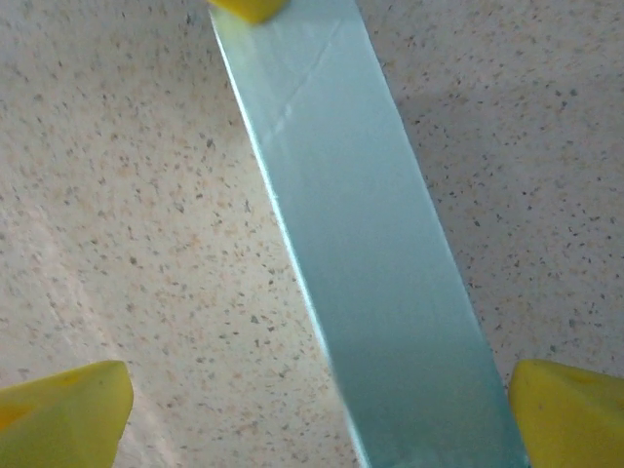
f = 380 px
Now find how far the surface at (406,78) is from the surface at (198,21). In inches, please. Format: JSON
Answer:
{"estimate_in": 4.8}
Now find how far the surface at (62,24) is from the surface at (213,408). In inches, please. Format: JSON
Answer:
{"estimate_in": 8.8}
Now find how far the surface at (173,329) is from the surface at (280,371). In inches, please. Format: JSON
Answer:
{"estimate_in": 2.4}
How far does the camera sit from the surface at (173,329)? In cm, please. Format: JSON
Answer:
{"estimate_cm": 19.8}
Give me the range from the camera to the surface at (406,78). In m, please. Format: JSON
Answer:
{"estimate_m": 0.214}
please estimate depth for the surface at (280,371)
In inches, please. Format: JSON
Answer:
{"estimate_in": 7.8}
